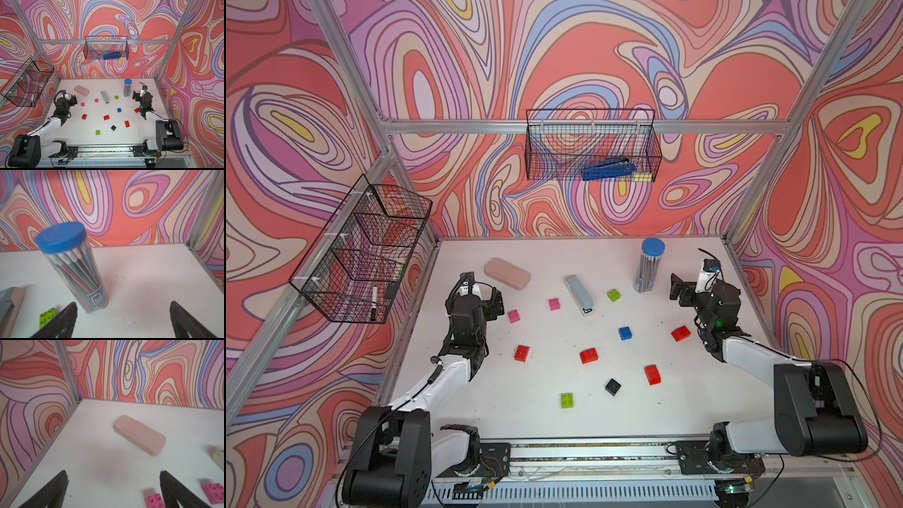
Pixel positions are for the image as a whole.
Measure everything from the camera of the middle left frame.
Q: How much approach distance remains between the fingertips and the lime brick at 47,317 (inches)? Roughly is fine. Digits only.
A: 3
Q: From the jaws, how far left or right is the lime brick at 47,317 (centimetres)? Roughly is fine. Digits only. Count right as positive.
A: -19
